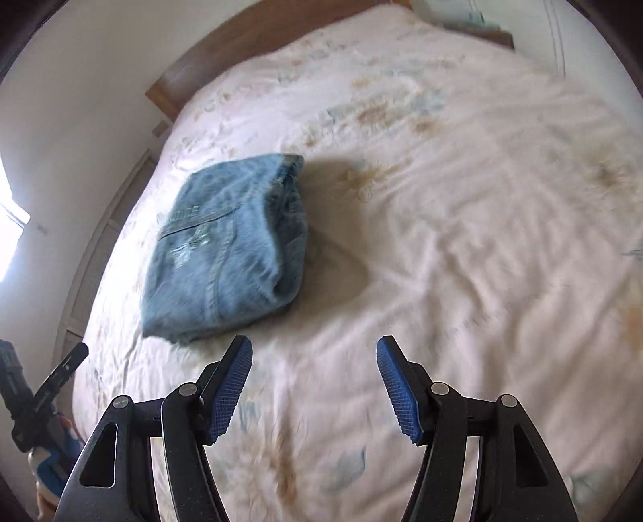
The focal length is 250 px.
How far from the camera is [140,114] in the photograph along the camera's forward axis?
1.230m

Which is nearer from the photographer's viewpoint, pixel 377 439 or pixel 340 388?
pixel 377 439

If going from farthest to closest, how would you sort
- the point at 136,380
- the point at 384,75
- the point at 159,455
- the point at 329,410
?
the point at 384,75 > the point at 136,380 > the point at 159,455 > the point at 329,410

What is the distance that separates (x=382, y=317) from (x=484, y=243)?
4.35 inches

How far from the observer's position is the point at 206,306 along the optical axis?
22.9 centimetres

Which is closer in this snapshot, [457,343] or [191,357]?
[457,343]

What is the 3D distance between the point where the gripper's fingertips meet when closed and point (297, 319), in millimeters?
107

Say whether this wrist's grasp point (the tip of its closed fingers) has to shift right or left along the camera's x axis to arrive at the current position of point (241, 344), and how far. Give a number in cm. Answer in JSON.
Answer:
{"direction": "left", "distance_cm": 3.5}

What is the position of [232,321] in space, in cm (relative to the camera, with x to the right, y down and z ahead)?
(-8.1, 4.6, 22.8)

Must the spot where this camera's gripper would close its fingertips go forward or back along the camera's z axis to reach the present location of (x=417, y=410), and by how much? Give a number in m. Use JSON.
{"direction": "back", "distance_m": 0.064}

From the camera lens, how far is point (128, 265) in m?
0.597

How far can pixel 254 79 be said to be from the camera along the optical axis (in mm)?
827

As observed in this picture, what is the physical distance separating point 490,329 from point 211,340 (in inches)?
11.38

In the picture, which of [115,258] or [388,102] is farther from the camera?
[115,258]

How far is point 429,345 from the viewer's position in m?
0.167

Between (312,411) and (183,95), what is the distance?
6.239ft

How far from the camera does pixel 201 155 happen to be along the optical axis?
0.696 m

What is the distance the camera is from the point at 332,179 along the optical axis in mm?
307

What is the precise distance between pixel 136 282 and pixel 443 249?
629 mm

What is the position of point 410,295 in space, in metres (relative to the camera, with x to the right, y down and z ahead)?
(0.076, 0.018, 0.192)

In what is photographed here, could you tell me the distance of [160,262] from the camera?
31.4cm

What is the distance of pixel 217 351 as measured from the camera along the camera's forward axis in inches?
10.42

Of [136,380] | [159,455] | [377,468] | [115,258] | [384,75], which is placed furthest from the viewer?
[115,258]

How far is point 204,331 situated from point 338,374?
6.51 inches

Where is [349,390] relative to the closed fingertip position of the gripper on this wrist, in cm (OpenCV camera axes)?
(2.4, 5.6, 5.0)

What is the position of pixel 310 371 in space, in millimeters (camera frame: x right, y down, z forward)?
(-6, 85, 203)

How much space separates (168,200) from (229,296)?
620mm
